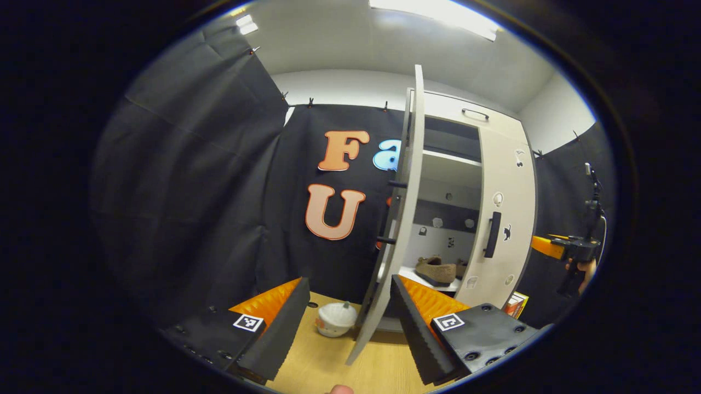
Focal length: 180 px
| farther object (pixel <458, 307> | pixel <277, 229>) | Pixel <277, 229> |
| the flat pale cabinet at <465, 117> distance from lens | 481 mm |
